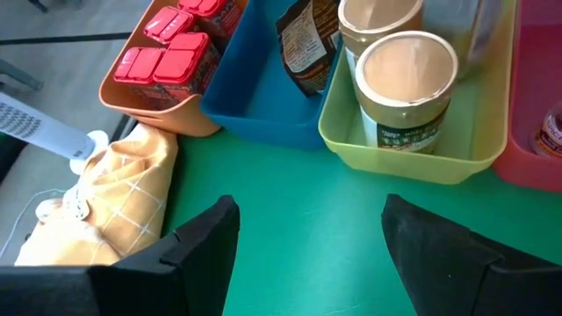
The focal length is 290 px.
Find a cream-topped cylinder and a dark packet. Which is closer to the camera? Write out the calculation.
Cream-topped cylinder: at (407, 69), depth: about 17.2 cm
Dark packet: at (307, 25), depth: about 24.9 cm
Comparison: 17.2 < 24.9
Closer to the camera: cream-topped cylinder
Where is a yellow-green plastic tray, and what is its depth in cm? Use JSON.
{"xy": [472, 140], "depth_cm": 24.8}
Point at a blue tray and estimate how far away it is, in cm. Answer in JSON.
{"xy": [256, 104], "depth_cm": 34.7}
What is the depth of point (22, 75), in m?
2.231
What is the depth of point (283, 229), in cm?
27.5
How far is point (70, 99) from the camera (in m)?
2.038
